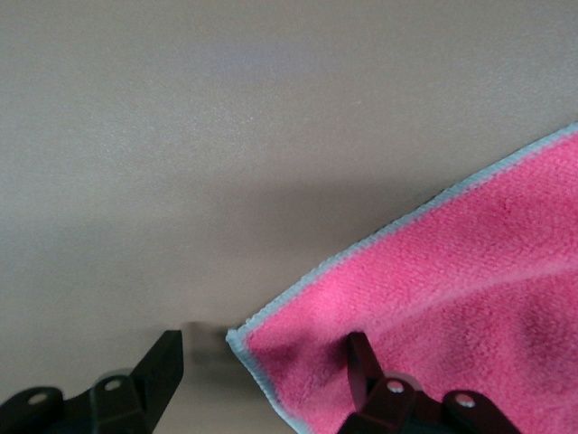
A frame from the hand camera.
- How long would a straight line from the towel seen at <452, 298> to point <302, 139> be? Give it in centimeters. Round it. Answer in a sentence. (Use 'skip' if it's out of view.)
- The actual distance between the towel seen at <452, 298> and point <302, 139> is close to 9 cm.
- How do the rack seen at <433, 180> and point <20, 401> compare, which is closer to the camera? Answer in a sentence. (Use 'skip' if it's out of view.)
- skip
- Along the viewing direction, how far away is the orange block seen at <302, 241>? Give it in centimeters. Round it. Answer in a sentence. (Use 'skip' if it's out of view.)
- skip
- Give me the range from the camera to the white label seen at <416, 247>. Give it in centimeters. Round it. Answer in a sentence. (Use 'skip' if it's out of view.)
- skip
